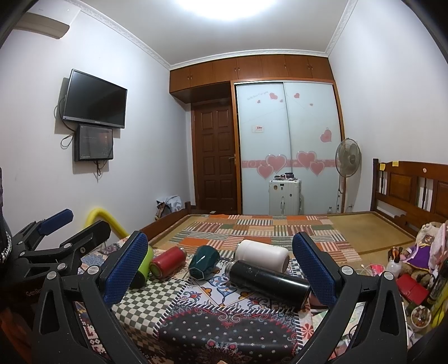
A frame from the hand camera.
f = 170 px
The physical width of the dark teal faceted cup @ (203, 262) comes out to 6.5 cm.
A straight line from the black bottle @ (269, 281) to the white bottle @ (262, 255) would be 8.9 cm long.
